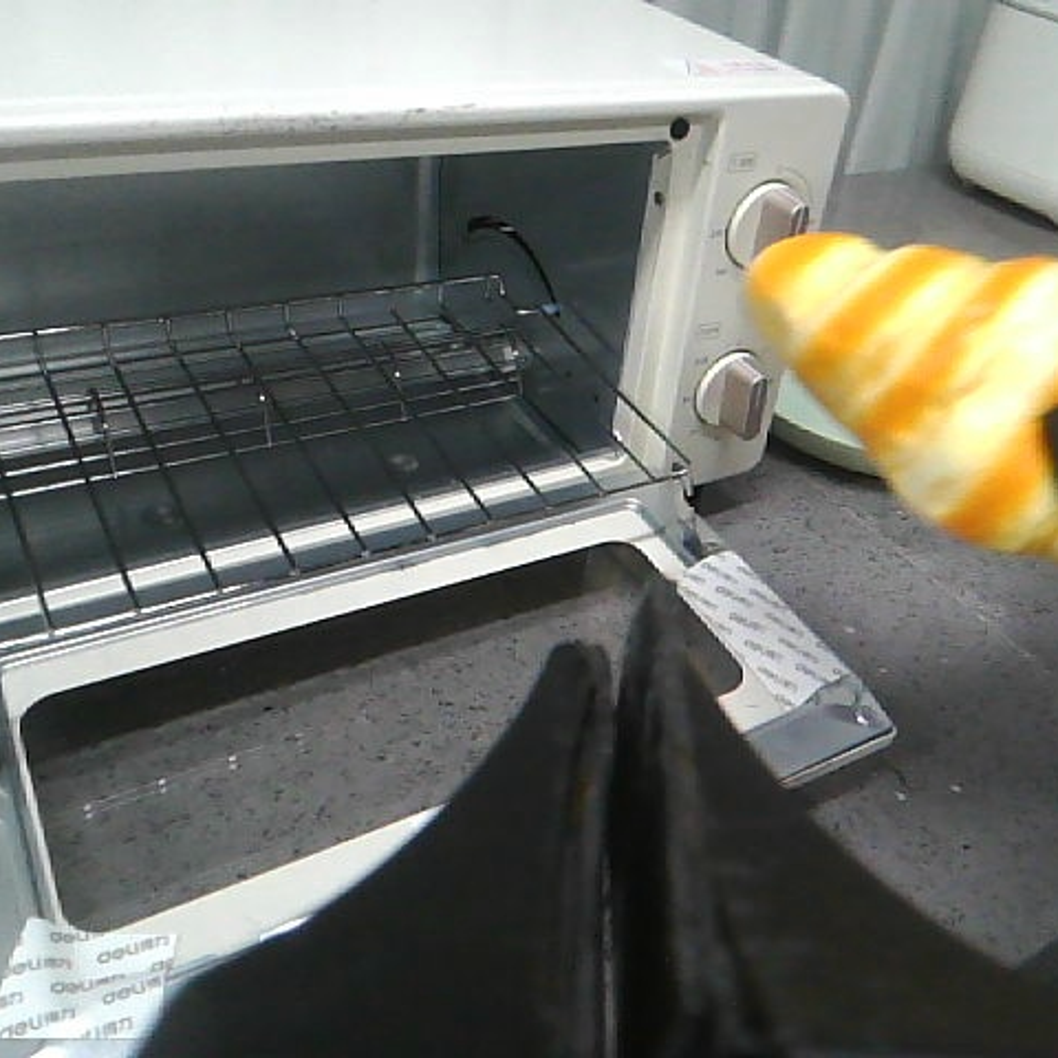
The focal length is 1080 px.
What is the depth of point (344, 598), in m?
0.389
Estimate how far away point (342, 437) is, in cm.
50.6
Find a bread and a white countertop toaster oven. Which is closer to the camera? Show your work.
Bread: at (942, 351), depth ≈ 26.8 cm
White countertop toaster oven: at (333, 307), depth ≈ 56.5 cm
Comparison: 26.8 < 56.5
Answer: bread
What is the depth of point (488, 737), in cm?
39.0
